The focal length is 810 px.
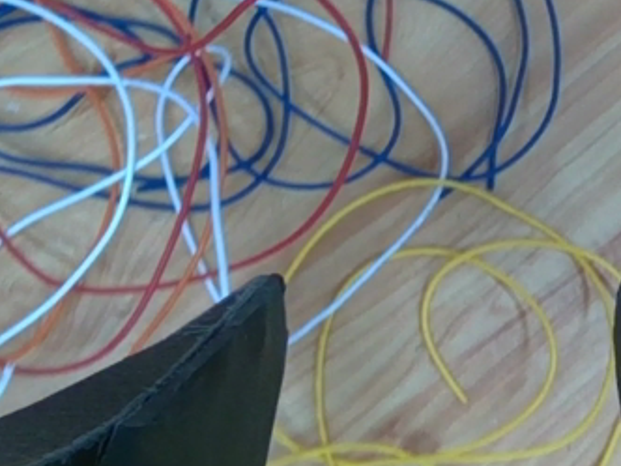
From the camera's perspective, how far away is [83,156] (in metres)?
0.25

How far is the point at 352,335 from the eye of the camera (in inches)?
9.87

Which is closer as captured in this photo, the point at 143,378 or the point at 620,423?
the point at 143,378

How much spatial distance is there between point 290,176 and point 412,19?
2.45 inches

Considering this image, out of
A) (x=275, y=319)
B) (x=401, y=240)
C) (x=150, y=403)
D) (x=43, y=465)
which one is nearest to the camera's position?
(x=43, y=465)

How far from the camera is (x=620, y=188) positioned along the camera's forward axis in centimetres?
24.8

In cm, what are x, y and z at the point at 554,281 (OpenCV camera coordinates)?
(7.8, 1.6, 24.9)

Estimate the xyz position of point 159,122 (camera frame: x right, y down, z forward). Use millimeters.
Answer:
(-43, -33, 249)

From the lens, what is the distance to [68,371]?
25.3cm

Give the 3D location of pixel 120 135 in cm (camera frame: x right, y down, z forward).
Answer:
(-5.5, -2.9, 25.3)

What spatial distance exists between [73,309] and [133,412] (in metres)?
0.17

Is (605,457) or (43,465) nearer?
(43,465)

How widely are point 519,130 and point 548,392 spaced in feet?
0.28

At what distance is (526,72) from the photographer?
24.9 cm

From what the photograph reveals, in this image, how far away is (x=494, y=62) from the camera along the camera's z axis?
9.81 inches

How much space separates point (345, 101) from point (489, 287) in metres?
0.07

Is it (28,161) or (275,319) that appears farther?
(28,161)

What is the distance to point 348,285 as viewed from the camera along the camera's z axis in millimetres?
250

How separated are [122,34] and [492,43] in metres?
0.11

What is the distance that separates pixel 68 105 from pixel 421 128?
0.343ft

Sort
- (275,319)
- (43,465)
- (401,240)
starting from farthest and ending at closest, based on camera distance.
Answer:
1. (401,240)
2. (275,319)
3. (43,465)

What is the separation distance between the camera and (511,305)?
0.818 ft

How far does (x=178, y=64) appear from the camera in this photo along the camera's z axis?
251 millimetres
